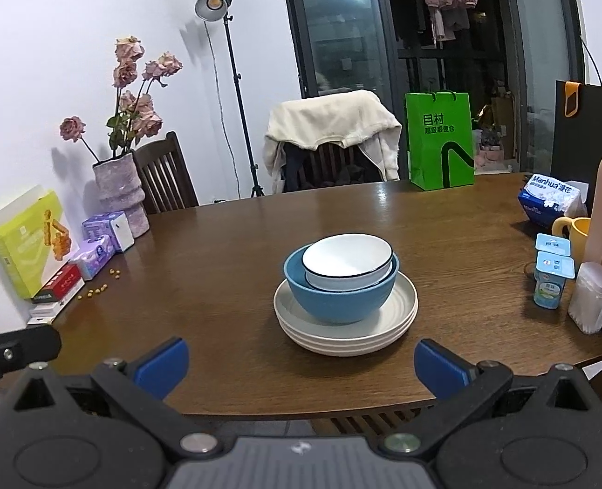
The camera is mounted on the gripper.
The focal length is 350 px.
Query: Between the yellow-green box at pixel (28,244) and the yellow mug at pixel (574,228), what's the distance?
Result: Approx. 107.9 centimeters.
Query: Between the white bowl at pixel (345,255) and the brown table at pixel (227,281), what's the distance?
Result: Approx. 28.8 centimeters.
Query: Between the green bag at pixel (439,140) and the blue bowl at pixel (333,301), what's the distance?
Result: Approx. 68.6 centimeters.
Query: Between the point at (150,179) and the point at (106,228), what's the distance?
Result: Approx. 47.5 centimeters.
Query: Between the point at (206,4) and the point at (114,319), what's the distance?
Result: Approx. 177.8 centimeters.
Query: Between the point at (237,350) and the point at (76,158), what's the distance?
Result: Approx. 79.4 centimeters.
